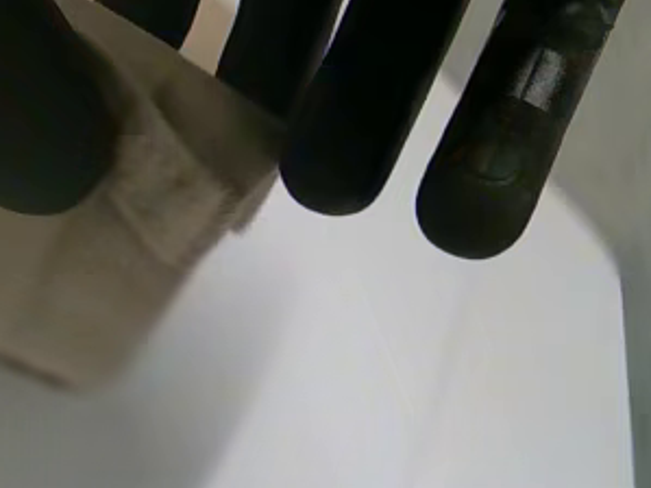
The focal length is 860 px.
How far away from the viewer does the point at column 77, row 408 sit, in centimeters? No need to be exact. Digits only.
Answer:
22
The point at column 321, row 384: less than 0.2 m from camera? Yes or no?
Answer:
no
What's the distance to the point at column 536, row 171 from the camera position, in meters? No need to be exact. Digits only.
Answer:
0.12
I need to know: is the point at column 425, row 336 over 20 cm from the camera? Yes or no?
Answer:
yes
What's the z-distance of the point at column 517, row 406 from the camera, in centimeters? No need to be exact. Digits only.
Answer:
40
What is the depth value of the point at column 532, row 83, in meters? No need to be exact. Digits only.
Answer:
0.12
